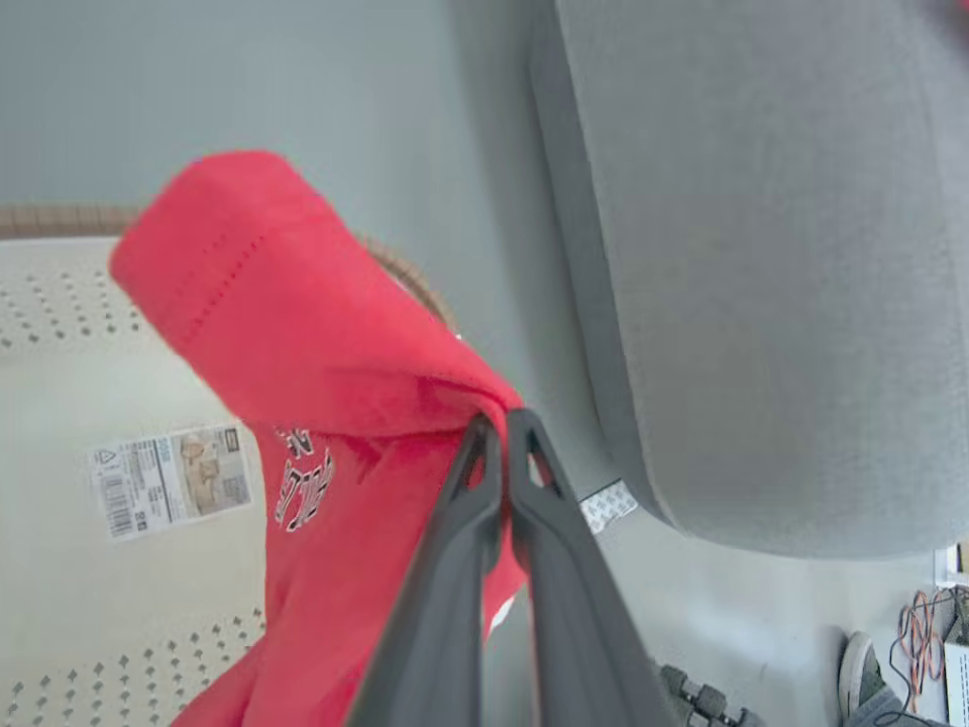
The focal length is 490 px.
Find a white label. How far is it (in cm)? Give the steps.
Pixel: (171, 479)
Edge pixels: (160, 436), (181, 524)
Span in the image = sqrt((181 - 160)^2 + (524 - 436)^2) = 90 px
Actual span: about 5.8 cm
Depth = focal length * actual span / span in the image = 490 * 5.8 / 90 = 31.6 cm
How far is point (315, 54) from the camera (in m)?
0.390
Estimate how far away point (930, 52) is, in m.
0.256
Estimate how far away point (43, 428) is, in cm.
27.3
